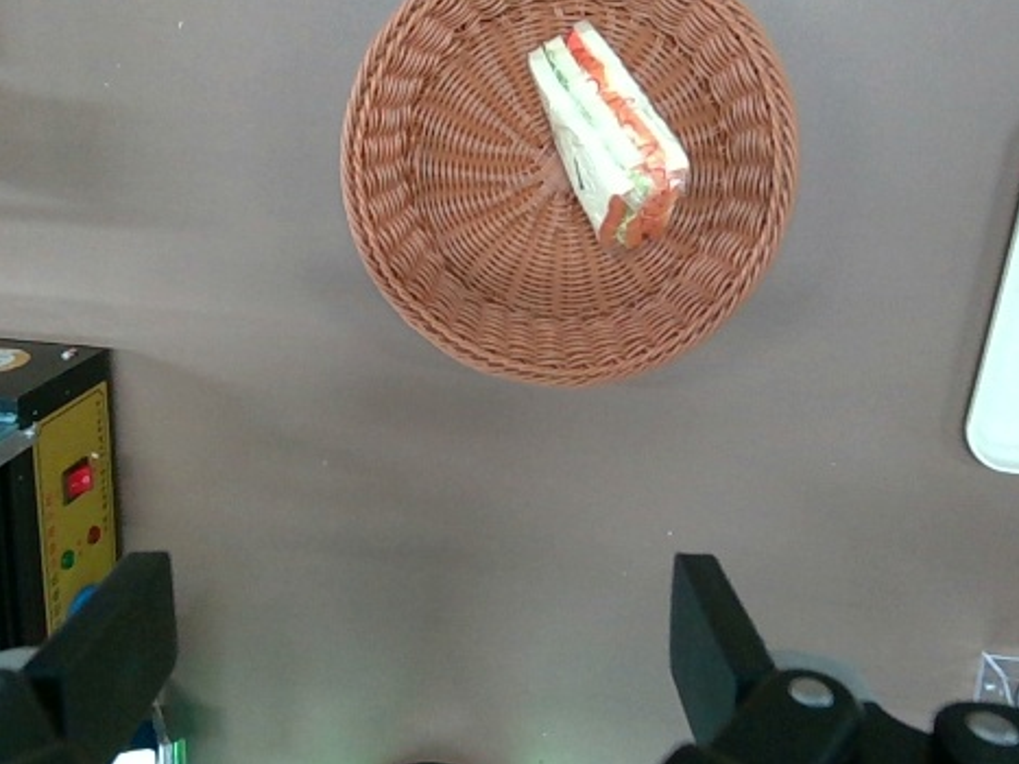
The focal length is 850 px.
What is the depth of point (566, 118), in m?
0.516
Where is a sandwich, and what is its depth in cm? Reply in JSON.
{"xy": [612, 164], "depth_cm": 48.5}
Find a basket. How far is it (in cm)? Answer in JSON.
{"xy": [444, 230], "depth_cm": 60.9}
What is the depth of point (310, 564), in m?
0.685
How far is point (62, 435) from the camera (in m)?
0.589
